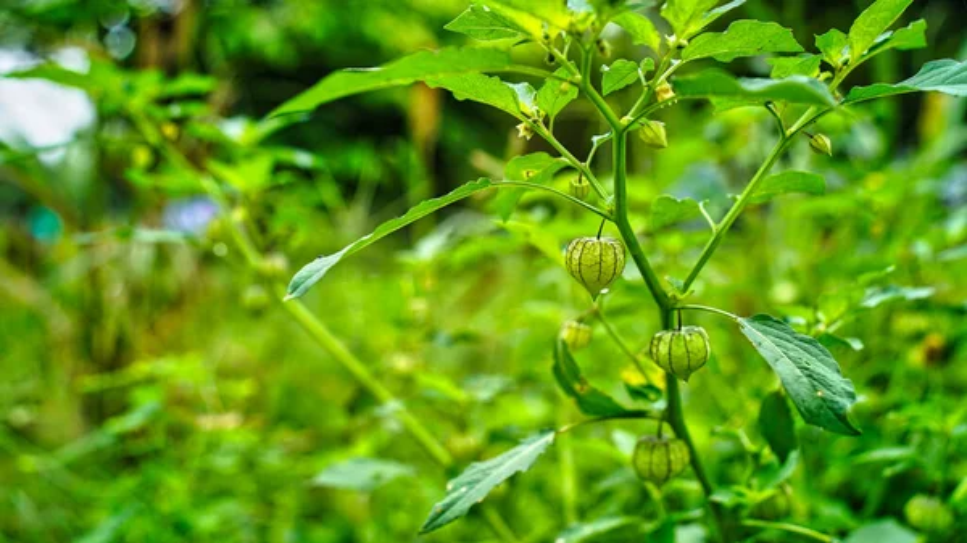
distance camera the point at (600, 250)
Seen from the camera, the point at (600, 250) lies at a depth of 39.0 centimetres.
Which is closer: the green leaf at (395, 76), the sunlit leaf at (485, 480)?
Comparing the green leaf at (395, 76) and the sunlit leaf at (485, 480), the smaller distance from the camera belongs to the green leaf.
What is the depth value of the green husked fruit at (595, 261)?
The depth of the green husked fruit at (595, 261) is 39.1 centimetres.
How far does the point at (766, 34) lie from the point of view of this shot?
Measured from the camera, the point at (766, 34) is 37.1 centimetres away.
